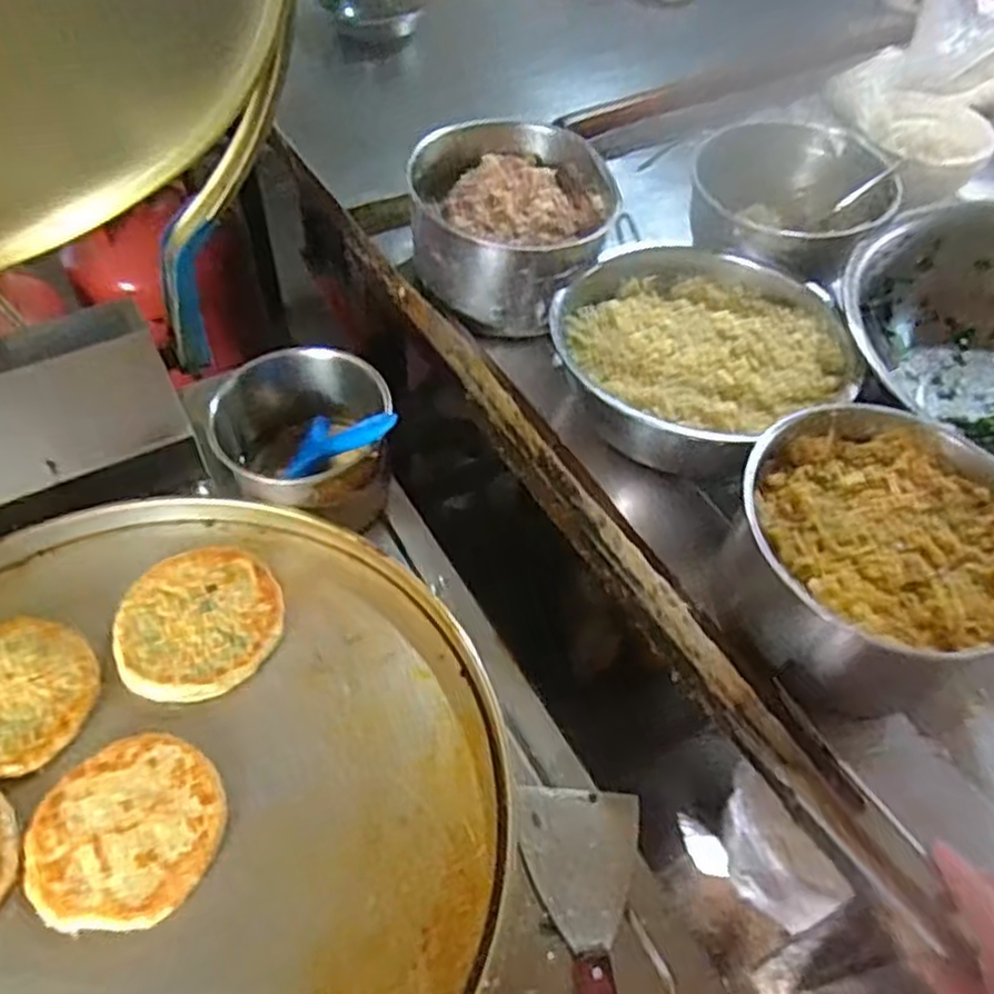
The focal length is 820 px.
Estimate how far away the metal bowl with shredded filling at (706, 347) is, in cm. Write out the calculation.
Opposite edges: (593, 426), (815, 290)
Actual span ≈ 24.1 cm
Span in the image = √((815 - 593)² + (426 - 290)²) = 260 px
Depth = focal length × actual span / span in the image = 820 × 24.1 / 260 = 76.0 cm
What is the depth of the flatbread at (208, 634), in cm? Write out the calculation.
Opposite edges: (111, 626), (284, 626)
Actual span ≈ 13.7 cm
Span in the image = 284 - 111 = 173 px
Depth = focal length × actual span / span in the image = 820 × 13.7 / 173 = 64.9 cm
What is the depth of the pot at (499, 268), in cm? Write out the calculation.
Opposite edges: (510, 118), (510, 339)
Actual span ≈ 22.4 cm
Span in the image = 339 - 118 = 221 px
Depth = focal length × actual span / span in the image = 820 × 22.4 / 221 = 83.1 cm
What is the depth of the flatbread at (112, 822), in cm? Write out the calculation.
Opposite edges: (24, 833), (225, 833)
Actual span ≈ 13.7 cm
Span in the image = 225 - 24 = 201 px
Depth = focal length × actual span / span in the image = 820 × 13.7 / 201 = 55.9 cm
